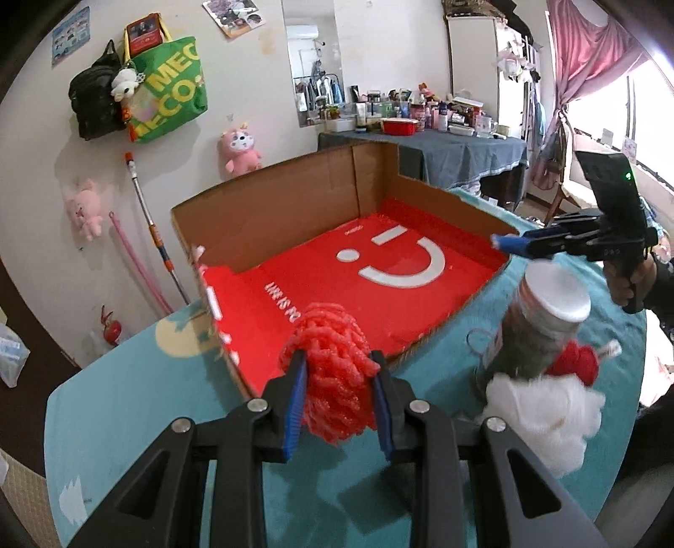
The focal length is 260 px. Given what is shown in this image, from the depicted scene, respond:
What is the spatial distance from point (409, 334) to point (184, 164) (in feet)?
3.75

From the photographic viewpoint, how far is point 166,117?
23.99 inches

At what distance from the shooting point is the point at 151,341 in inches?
11.51

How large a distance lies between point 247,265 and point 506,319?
0.34m

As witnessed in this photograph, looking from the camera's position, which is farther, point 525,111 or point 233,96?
point 525,111

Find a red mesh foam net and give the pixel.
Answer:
(333, 363)

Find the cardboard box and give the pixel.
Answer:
[274,202]

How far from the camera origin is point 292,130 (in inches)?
42.75

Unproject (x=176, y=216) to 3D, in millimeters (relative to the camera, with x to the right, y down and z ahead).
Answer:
(-204, -95, 271)

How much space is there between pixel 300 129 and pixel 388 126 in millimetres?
438

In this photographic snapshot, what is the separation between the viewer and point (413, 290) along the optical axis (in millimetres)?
309

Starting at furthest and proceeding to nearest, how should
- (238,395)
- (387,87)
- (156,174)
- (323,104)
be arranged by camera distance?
(387,87) > (323,104) > (156,174) > (238,395)

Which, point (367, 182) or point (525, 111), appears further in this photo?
point (525, 111)

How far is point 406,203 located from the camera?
0.43 m

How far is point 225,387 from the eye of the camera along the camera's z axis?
9.40 inches

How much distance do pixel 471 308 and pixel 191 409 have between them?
1.104ft

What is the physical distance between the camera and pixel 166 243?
1.02 metres

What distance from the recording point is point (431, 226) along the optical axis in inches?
15.59

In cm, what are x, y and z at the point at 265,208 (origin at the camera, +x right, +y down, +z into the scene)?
(-10.2, -11.8, 34.1)
